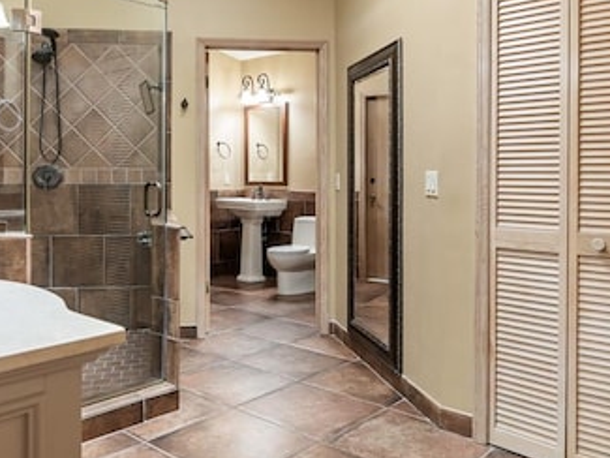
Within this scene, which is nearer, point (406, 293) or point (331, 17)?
point (406, 293)

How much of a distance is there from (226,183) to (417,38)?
3.43 m

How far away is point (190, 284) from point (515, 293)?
2069mm

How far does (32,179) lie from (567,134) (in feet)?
7.80

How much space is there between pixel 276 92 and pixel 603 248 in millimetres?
4032

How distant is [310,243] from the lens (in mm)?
5253

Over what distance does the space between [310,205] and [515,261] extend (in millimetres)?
3266

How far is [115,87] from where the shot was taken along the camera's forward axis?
3104mm

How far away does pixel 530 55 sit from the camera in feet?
7.45

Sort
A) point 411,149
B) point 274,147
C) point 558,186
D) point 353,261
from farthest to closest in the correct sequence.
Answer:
point 274,147
point 353,261
point 411,149
point 558,186

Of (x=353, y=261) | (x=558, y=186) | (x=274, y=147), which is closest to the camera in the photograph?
(x=558, y=186)

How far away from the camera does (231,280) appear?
5.65 metres

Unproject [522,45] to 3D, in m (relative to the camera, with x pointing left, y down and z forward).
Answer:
(-0.82, -0.71, 2.28)

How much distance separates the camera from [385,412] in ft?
9.08

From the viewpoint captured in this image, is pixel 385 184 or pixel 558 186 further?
pixel 385 184

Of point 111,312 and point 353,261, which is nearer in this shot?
point 111,312

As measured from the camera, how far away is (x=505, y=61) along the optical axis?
2323 millimetres

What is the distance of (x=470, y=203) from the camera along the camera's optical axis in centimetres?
246

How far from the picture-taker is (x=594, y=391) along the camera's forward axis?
227 cm

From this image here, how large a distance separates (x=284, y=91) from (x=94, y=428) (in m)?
4.08

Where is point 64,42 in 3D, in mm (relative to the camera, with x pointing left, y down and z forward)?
(1324, -1027, 2928)

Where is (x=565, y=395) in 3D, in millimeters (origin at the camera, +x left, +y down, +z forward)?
(-919, 587, 2317)

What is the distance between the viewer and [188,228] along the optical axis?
3738 millimetres
